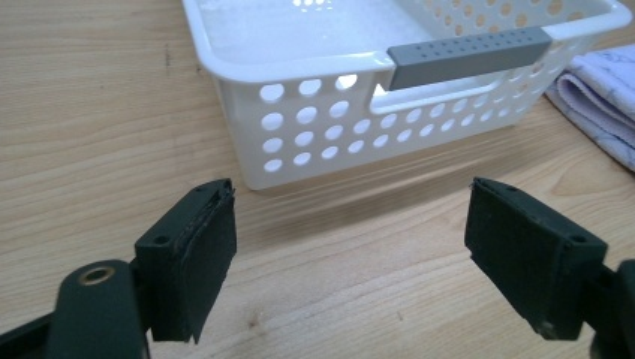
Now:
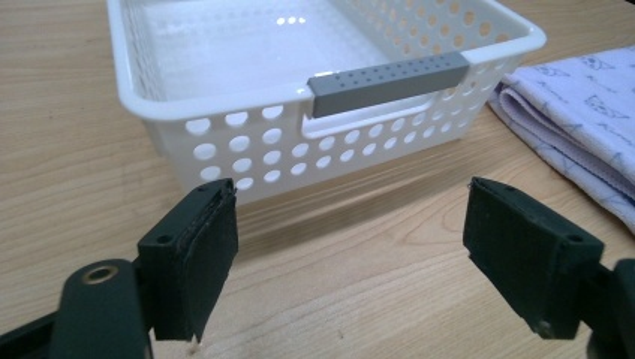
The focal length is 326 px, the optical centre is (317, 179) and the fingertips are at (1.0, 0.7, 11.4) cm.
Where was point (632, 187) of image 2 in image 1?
out of view
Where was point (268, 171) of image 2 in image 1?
[327, 147]
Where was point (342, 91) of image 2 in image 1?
[423, 62]
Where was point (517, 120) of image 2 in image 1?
[576, 108]
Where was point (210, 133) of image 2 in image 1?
[281, 102]
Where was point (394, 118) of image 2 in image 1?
[458, 98]
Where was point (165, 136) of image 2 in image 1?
[237, 102]
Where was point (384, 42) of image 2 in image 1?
[433, 23]
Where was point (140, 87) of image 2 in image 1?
[211, 51]
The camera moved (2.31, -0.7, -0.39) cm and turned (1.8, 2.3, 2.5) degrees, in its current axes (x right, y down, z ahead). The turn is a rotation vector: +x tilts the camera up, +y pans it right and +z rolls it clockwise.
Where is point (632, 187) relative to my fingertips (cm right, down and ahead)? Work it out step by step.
Same point in image 1: out of view, so can't triangulate
Estimated depth ≈ 19.4 cm
Right of the camera ≈ 18.9 cm
Down from the camera ≈ 0.4 cm
From the fingertips = (right, down, depth) − fingertips = (18.9, 0.4, 19.4) − (1.0, 0.7, 11.4) = (17.9, -0.3, 8.0) cm
Would closing now pinch that exact spot? no
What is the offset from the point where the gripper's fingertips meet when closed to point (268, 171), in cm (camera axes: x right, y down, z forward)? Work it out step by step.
Same point in image 1: (327, 147)
Lens distortion: small
Without the rotation = (327, 147) rotated by (-1.8, -2.3, -2.5) degrees = (313, 157)
Parallax in x = 313 − 268 = 45 px
Pixels from centre = 313 − 317 = -4 px
Depth = (focal length × move right − pixels from centre × move ahead) / parallax = (326 × 2.31 − (-4) × (-0.39)) / 45 = (753.06 − 1.56) / 45 = 751.5 / 45 = 16.7 cm
Right of the camera = (x − centre x) × depth / focal length = (268 − 317) × 16.7 / 326 = -2.5 cm
Down from the camera = (y − centre y) × depth / focal length = (171 − 179) × 16.7 / 326 = -0.4 cm
From the fingertips = (right, down, depth) − fingertips = (-2.5, -0.4, 16.7) − (1.0, 0.7, 11.4) = (-3.5, -1.1, 5.3) cm
Would closing now pinch that exact spot? no
